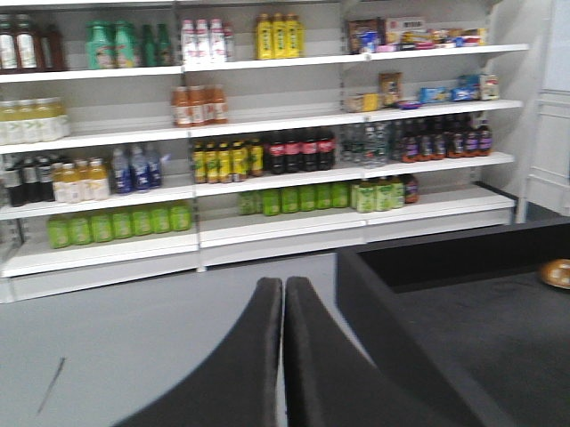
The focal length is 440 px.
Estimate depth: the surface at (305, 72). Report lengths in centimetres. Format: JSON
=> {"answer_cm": 245.0}
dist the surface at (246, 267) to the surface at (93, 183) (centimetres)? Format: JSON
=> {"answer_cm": 83.4}
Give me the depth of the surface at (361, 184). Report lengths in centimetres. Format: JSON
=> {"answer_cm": 244.5}
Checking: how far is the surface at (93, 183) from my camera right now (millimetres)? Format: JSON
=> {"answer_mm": 2065}
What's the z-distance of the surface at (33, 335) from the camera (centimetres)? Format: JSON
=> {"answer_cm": 179.7}
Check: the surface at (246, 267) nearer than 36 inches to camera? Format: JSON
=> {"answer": false}
